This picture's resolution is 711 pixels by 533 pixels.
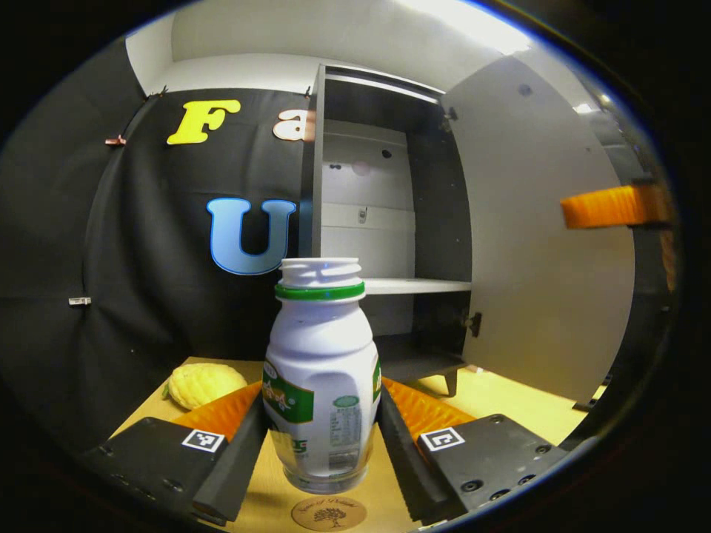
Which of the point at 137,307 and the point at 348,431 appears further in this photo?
the point at 137,307

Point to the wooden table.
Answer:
(501, 400)

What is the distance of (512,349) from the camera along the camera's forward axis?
1.176ft

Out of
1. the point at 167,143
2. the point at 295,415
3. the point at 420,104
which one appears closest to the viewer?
the point at 295,415

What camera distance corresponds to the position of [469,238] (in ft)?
1.676

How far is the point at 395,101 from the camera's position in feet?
1.747

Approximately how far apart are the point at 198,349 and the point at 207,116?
1108 millimetres

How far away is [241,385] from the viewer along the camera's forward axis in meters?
0.439

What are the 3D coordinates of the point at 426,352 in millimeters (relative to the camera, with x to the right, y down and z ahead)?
(193, 251, 564)

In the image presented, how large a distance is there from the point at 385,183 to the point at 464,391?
2.526 feet

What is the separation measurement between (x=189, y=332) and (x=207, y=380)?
389 millimetres

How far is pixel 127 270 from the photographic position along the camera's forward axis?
0.562m

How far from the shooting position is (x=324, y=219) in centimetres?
68.0

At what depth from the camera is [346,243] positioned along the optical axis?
2.296 ft

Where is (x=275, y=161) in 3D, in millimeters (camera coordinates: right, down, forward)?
(-300, -475, 815)

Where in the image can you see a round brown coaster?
(329,513)

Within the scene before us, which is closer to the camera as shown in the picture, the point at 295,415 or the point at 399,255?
the point at 295,415

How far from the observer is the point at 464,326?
504 mm

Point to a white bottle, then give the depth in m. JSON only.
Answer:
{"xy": [321, 385], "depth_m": 0.084}

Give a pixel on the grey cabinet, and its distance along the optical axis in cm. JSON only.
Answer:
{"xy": [382, 221], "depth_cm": 73.0}
